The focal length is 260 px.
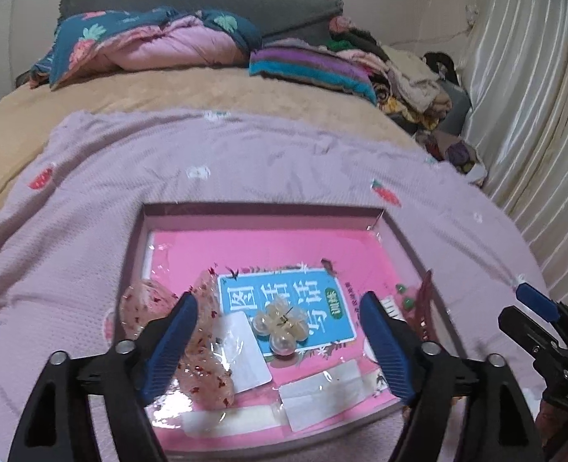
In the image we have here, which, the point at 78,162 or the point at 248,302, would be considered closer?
the point at 248,302

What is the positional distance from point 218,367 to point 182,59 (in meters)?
1.127

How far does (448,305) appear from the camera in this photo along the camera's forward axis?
27.1 centimetres

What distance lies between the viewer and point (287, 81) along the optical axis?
0.932 m

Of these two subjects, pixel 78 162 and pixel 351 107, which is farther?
pixel 351 107

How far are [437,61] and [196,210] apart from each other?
2.223 m

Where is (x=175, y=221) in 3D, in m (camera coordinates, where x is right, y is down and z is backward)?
(-0.116, -0.010, -0.256)

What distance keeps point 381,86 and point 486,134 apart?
2.778ft

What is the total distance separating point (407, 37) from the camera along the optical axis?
155.9cm

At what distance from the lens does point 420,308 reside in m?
0.204

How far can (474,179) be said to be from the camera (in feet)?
3.966

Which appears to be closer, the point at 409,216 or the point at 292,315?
the point at 292,315

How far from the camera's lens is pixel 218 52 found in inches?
34.89

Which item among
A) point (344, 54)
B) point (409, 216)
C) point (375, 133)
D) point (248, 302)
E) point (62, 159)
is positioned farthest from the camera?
point (344, 54)

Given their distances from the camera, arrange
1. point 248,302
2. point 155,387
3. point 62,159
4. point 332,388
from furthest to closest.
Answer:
1. point 62,159
2. point 248,302
3. point 332,388
4. point 155,387

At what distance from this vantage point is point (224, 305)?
8.49 inches

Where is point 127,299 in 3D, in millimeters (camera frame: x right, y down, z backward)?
(-112, 49, -154)

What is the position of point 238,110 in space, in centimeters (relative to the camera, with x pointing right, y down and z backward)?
(-10.8, -29.2, -56.7)

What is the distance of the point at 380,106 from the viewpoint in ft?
4.596

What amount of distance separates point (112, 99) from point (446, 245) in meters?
0.868

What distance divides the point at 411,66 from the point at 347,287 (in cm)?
183.0

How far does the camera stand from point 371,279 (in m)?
0.279

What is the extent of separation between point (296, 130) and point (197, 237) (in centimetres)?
35.9
